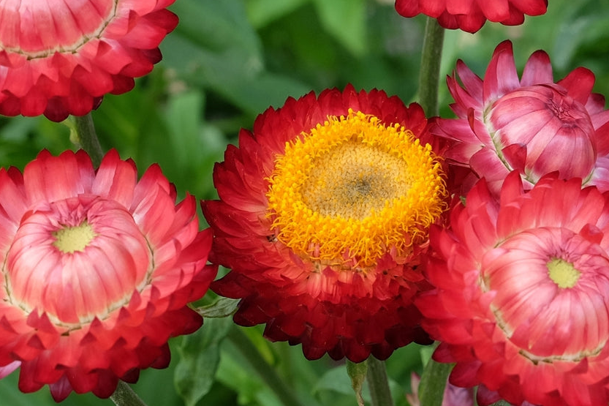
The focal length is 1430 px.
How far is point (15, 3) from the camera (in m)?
0.25
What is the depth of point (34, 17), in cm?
25.0
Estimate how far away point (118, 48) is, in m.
0.26
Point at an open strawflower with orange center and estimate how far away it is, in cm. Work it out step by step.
Location: (328, 221)
Opposite edges: (313, 357), (348, 87)
Apparent size = sqrt((348 - 313)^2 + (357 - 87)^2) = 272 px
Actual size ≈ 4.9 cm
Distance = focal length * actual size / apparent size = 1430 * 4.9 / 272 = 25.8 cm
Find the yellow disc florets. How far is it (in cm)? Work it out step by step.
Location: (354, 191)
Opposite edges: (269, 206), (440, 173)
Apparent size = sqrt((440 - 269)^2 + (206 - 173)^2) = 174 px
Actual size ≈ 3.1 cm
Distance = focal length * actual size / apparent size = 1430 * 3.1 / 174 = 25.5 cm
